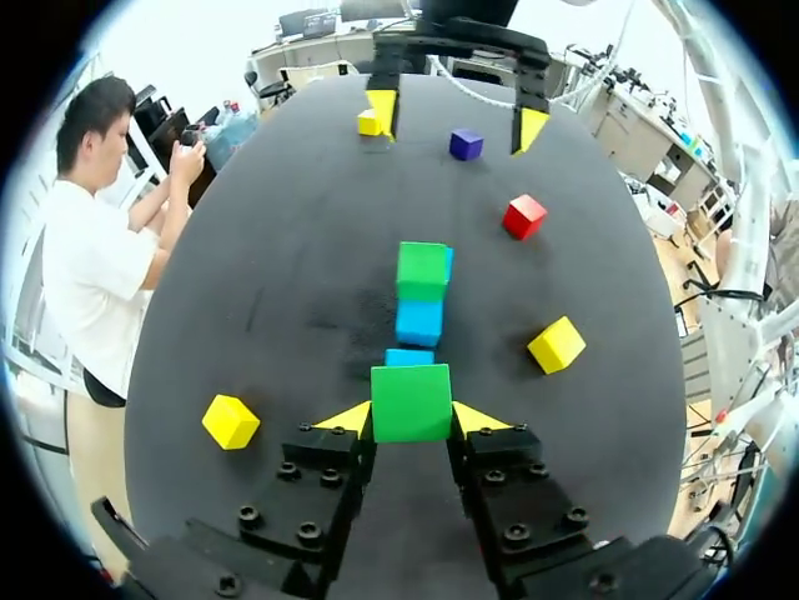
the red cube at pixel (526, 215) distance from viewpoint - 22.3 cm
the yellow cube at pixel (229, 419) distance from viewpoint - 14.4 cm
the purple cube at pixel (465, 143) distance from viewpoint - 27.6 cm
